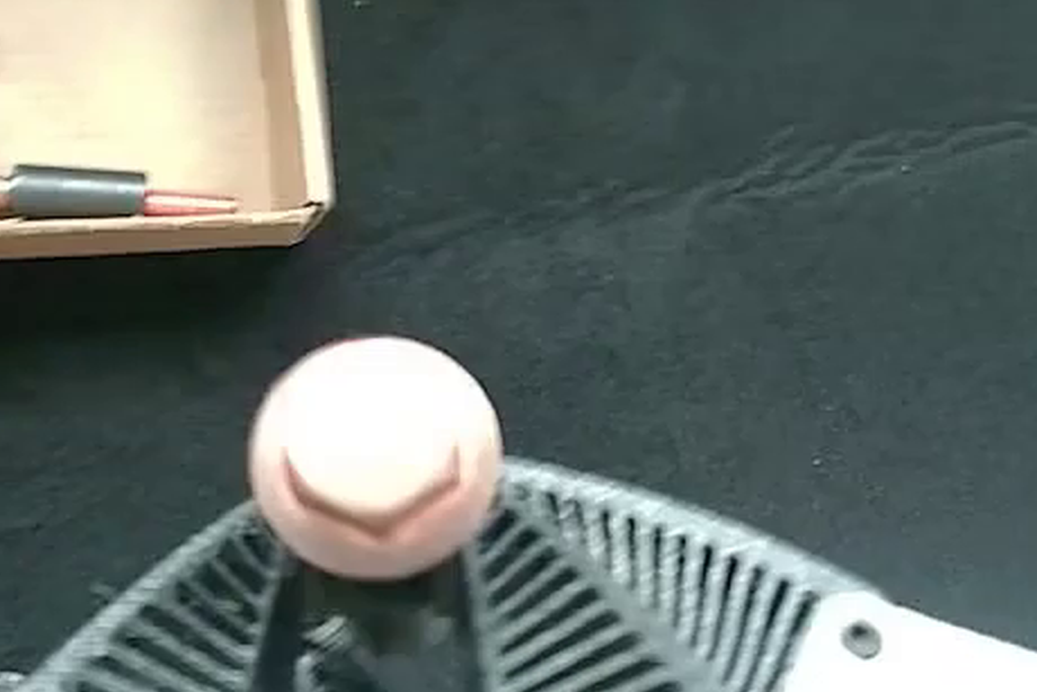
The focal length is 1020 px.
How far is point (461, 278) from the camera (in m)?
0.294
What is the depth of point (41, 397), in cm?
26.2
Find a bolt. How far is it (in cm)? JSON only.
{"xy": [377, 456], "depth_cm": 9.4}
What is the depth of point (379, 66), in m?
0.288
